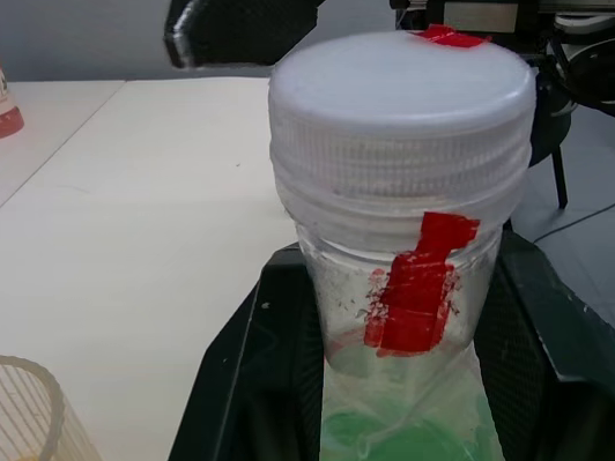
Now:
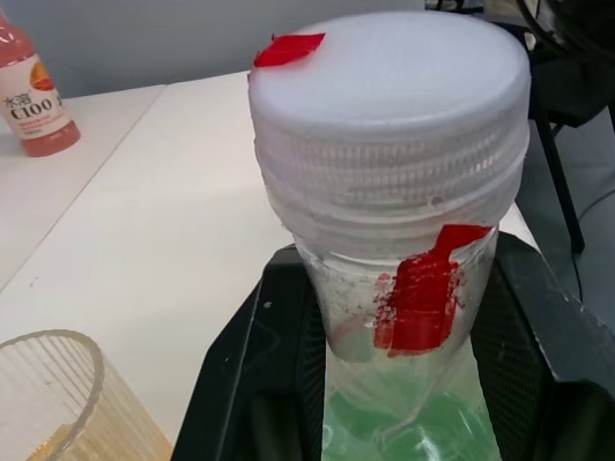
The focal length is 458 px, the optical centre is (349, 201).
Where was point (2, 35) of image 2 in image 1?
out of view
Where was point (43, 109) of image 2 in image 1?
out of view
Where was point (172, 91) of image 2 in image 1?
[132, 89]
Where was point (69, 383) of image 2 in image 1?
[8, 419]
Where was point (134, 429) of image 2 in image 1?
out of view
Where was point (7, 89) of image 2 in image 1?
out of view
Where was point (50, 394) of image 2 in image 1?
out of view
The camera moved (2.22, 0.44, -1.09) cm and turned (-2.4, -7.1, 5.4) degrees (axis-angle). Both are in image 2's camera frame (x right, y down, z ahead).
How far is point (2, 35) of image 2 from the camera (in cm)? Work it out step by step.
Same point in image 1: out of view, so can't triangulate
Depth by eye ≈ 47.2 cm
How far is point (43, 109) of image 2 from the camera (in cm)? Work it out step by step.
Same point in image 1: out of view, so can't triangulate
Depth by eye ≈ 50.1 cm
